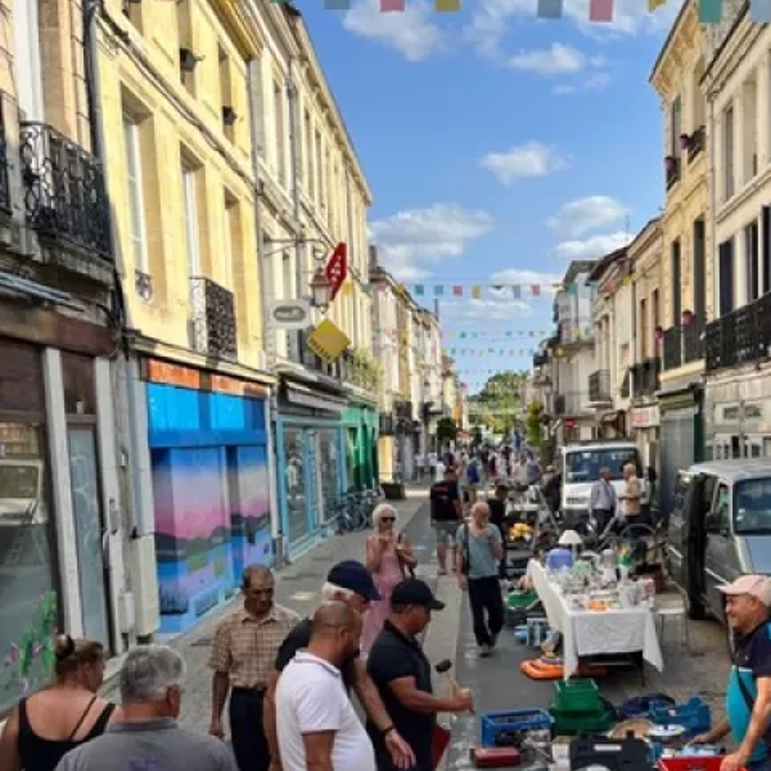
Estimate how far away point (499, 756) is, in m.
6.66
